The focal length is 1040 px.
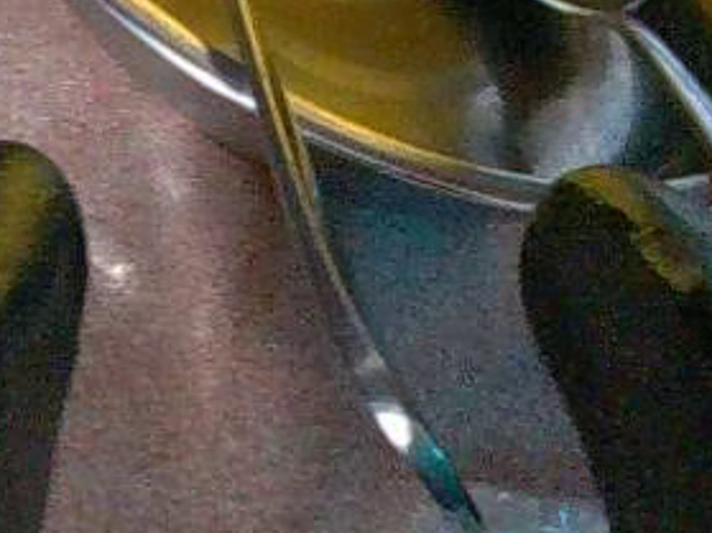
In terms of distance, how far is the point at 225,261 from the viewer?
0.155 meters

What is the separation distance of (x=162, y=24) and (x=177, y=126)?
1.53 inches

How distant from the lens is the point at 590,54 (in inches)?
7.80

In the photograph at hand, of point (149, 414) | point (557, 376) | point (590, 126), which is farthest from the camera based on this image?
point (590, 126)

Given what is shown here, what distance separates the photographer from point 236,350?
147 mm

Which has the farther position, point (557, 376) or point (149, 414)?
point (149, 414)

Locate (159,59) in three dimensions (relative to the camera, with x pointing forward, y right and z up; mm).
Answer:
(131, -26, 27)

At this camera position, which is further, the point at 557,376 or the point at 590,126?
the point at 590,126

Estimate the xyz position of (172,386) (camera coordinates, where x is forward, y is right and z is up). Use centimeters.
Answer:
(14.1, -2.5, -1.6)

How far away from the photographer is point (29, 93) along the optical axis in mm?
157

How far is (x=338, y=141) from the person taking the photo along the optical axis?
0.428 feet

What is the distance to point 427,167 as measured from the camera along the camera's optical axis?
138mm

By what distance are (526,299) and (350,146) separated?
0.110ft

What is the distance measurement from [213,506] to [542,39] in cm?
11.4

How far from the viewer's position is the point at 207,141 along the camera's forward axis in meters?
0.166

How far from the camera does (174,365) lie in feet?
0.467

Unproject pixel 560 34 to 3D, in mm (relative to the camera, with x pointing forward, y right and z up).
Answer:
(201, 39, 45)

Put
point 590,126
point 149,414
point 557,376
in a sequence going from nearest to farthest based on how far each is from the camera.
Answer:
point 557,376 → point 149,414 → point 590,126

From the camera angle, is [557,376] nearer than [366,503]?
Yes

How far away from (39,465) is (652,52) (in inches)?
5.50

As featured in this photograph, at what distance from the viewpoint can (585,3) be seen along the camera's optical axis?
0.193 m
